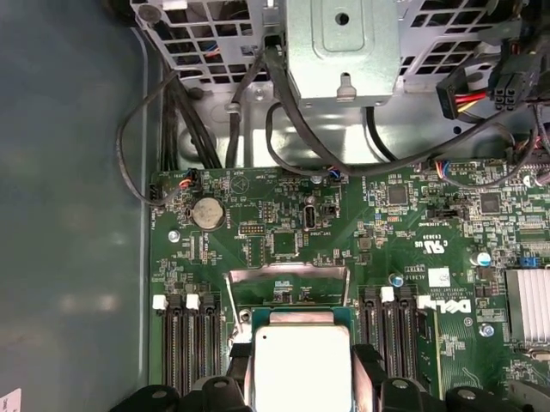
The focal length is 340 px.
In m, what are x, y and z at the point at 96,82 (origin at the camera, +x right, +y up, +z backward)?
(-0.090, 0.065, -0.171)

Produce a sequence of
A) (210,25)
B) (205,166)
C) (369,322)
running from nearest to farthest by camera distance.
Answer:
(210,25)
(369,322)
(205,166)

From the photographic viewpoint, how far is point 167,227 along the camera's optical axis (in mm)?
224

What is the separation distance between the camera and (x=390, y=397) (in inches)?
3.71

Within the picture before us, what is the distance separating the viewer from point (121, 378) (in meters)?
0.19

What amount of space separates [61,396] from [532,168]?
28.4 cm

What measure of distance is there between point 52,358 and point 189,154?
0.15m

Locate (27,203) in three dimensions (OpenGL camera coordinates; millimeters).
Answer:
(-90, 3, -123)

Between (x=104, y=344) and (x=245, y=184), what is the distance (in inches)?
4.76

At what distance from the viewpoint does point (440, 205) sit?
217 millimetres

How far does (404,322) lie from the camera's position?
0.21m

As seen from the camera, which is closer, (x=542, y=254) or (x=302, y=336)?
(x=302, y=336)

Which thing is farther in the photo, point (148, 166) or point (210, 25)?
point (148, 166)

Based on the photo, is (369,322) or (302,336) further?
(369,322)

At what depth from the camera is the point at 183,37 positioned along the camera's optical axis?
187mm

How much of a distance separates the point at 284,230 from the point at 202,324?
0.257 ft

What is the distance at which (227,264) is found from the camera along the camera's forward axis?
0.22m

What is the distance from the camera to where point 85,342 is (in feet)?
0.51

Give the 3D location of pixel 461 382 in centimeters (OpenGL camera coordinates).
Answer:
(11.4, -10.5, -20.5)

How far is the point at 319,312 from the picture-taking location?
6.32 inches

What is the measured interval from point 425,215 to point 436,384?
0.322 feet

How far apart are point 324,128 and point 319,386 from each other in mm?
165

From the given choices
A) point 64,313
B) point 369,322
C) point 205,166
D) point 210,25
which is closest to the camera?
point 64,313
